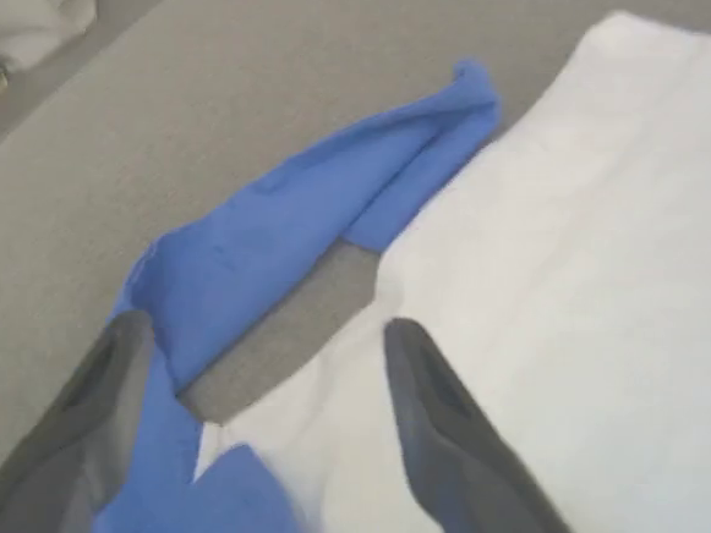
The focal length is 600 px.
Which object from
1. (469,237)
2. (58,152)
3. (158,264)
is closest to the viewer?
(469,237)

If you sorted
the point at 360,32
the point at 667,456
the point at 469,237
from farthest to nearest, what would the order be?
the point at 360,32 → the point at 469,237 → the point at 667,456

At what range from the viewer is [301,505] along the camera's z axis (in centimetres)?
21.3

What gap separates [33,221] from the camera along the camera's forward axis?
361 mm

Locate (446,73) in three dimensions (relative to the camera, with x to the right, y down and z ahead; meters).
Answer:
(0.043, -0.093, 0.308)

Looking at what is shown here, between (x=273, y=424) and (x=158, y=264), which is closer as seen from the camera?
(x=273, y=424)

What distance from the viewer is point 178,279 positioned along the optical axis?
28.5cm

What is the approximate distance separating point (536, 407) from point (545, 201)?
84 millimetres

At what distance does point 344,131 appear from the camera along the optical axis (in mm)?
292

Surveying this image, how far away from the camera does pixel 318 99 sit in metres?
0.327

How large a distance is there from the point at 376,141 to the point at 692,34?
135 mm

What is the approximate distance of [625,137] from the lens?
25.7 cm

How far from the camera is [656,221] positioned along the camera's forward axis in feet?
0.765

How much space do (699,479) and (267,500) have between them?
0.133 meters

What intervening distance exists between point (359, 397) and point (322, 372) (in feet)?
0.061

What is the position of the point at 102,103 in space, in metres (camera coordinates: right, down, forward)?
(-0.179, -0.117, 0.410)

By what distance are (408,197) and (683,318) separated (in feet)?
0.358

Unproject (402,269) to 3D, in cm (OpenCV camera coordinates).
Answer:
(1.8, 0.1, 25.1)

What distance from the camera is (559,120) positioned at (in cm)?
27.0

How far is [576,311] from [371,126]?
0.125 metres

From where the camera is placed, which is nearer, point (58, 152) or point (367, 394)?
point (367, 394)

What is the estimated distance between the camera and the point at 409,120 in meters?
0.291
